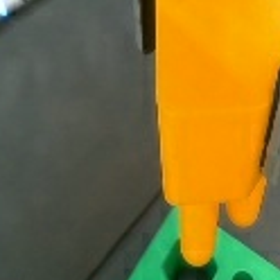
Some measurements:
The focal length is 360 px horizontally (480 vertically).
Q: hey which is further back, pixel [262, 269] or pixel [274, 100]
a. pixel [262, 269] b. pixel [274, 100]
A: a.
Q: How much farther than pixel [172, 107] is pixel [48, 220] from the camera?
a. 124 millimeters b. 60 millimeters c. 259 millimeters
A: c.
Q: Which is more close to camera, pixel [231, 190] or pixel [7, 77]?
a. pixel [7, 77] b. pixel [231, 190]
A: b.
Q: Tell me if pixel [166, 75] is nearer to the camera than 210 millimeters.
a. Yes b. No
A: a.
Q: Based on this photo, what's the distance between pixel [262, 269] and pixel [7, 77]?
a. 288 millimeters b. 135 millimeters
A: a.
